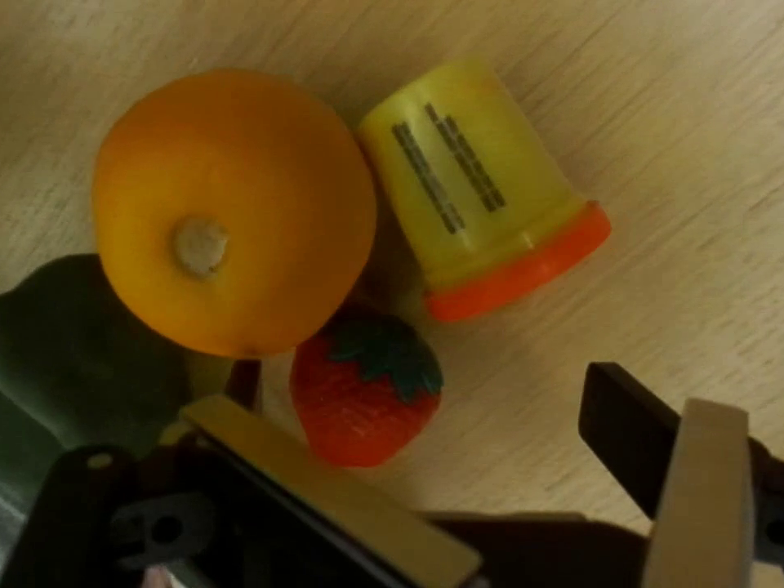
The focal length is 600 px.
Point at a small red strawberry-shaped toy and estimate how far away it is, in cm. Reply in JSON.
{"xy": [365, 368], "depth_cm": 16.5}
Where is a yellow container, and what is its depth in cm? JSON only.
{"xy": [500, 225], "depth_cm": 13.5}
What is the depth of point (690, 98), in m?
0.165
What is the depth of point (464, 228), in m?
0.137
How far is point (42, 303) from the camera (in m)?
0.170
